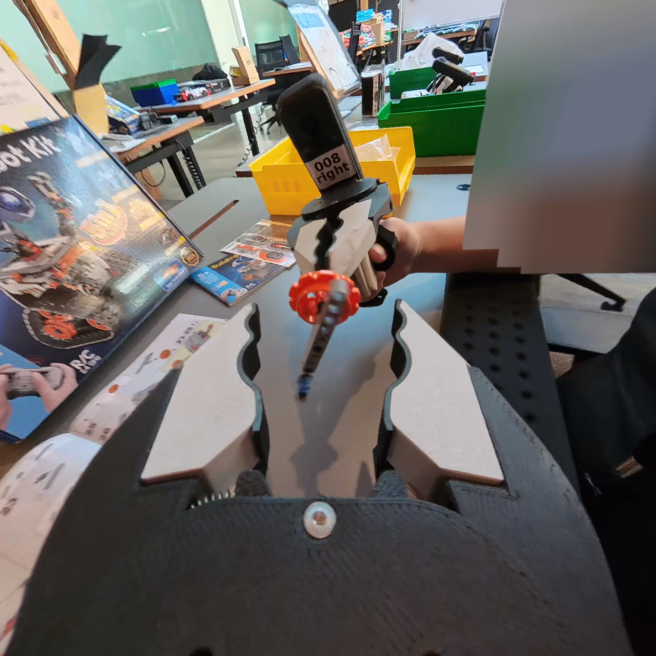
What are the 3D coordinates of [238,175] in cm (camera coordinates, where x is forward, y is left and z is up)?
(90.8, 29.5, 50.3)

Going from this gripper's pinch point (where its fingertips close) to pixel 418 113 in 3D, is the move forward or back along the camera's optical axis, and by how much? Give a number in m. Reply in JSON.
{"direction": "forward", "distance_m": 0.537}

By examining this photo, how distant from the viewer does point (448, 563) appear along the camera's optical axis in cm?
4.5

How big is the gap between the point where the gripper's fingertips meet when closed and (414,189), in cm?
57.0

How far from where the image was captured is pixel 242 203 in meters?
0.68

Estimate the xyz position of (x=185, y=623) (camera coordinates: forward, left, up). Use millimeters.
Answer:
(39, 20, -42)

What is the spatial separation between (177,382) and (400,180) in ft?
1.84

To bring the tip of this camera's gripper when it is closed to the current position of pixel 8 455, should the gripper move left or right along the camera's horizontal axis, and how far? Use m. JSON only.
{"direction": "left", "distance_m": 0.325}

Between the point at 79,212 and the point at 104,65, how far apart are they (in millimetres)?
1782

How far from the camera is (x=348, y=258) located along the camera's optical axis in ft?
0.55

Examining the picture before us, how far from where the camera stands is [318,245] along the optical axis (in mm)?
191

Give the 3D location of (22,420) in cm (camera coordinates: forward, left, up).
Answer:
(26.6, 29.5, -8.9)

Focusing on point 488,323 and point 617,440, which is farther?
point 488,323

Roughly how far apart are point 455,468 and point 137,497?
6.8cm

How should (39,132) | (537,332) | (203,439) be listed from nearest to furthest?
(203,439), (537,332), (39,132)

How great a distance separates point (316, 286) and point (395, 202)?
0.43m

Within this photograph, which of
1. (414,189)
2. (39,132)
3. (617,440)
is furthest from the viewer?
(414,189)

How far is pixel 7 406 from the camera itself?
10.19 inches

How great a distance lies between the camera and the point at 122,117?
5.956 feet

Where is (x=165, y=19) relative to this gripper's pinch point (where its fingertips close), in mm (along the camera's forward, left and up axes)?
(3887, 2379, 4517)

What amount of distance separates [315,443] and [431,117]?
2.670ft

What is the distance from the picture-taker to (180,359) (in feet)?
1.12

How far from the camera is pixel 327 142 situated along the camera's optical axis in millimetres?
234

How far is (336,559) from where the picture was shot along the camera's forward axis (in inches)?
1.78

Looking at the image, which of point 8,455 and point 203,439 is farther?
point 8,455

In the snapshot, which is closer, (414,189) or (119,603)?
(119,603)

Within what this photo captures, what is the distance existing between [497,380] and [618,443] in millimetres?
83
